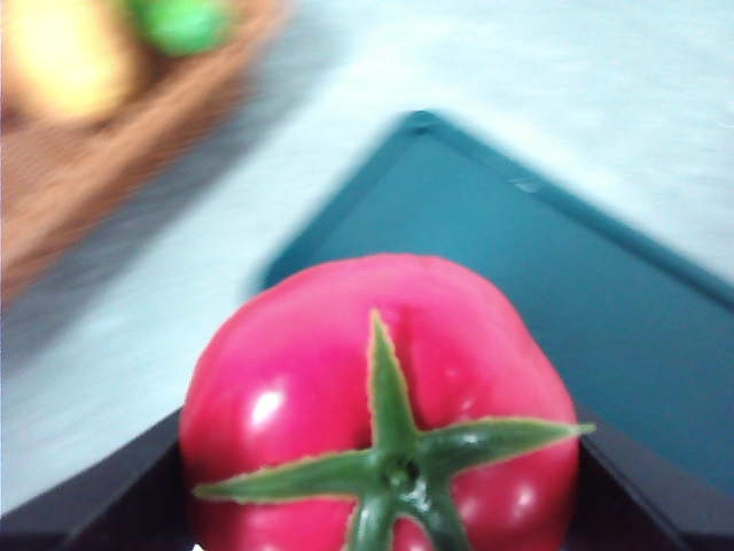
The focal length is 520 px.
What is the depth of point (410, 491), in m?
0.081
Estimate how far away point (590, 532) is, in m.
0.081
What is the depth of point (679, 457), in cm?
23.8
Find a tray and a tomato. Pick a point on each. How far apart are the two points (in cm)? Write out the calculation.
Tray: pixel (64, 177), depth ≈ 23.1 cm
Tomato: pixel (283, 395), depth ≈ 7.9 cm
Offset in the image plane ≈ 13.9 cm
Depth offset = 23.1 − 7.9 = 15.2 cm
Total distance = √(offset in the image plane² + depth offset²) = √(13.9² + 15.2²) = 20.6 cm
